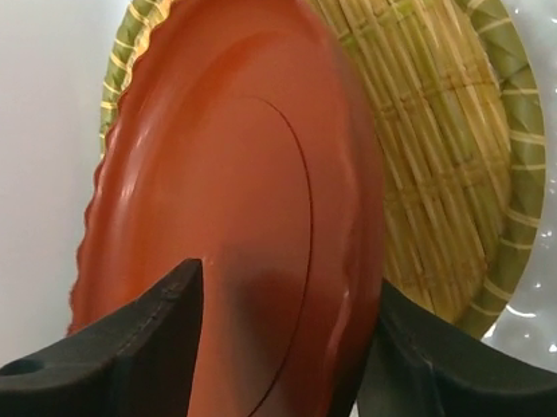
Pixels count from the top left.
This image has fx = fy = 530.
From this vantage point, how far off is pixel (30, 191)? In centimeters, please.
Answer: 21.6 cm.
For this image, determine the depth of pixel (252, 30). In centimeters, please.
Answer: 15.9 cm.
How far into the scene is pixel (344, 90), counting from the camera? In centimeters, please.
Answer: 12.0 cm.
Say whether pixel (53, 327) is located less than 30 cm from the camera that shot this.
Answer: Yes.
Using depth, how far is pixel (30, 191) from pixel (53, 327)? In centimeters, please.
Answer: 6.0 cm.
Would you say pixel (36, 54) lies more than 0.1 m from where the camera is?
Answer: Yes.
